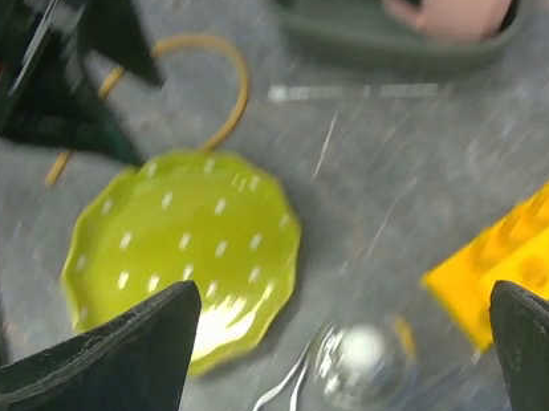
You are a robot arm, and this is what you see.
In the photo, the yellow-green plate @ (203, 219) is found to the left of the gripper.
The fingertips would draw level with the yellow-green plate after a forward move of 22.0 centimetres.
